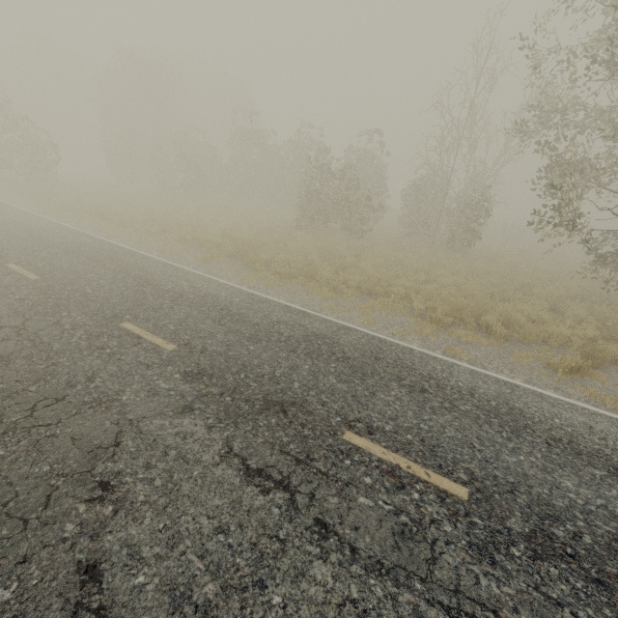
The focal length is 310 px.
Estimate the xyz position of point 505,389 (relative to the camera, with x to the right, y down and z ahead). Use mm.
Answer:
(3898, 1599, 6129)

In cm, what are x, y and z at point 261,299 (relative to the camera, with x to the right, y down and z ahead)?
(-134, -26, 866)

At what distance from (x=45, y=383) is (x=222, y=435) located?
112 inches

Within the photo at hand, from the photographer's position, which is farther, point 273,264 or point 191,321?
point 273,264

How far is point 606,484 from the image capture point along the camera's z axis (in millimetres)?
4207

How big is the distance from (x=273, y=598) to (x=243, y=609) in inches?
10.0

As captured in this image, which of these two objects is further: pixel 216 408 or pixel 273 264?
pixel 273 264

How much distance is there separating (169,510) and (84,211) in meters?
18.5

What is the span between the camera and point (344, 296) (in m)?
10.1

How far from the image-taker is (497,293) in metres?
11.8

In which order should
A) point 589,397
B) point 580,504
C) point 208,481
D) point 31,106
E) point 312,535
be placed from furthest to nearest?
point 31,106 → point 589,397 → point 580,504 → point 208,481 → point 312,535

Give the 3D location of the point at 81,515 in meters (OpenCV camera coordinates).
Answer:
(-2.26, 2.05, 3.07)

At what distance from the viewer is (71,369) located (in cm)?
491

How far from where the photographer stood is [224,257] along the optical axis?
1247cm

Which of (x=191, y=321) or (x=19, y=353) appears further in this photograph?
(x=191, y=321)

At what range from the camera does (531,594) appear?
2.90 m

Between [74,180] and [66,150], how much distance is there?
22786 millimetres

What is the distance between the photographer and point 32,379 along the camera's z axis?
15.1 feet

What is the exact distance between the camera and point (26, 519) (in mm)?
2980

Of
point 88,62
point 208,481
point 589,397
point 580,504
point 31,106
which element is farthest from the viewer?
point 88,62

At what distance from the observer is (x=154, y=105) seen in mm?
29938
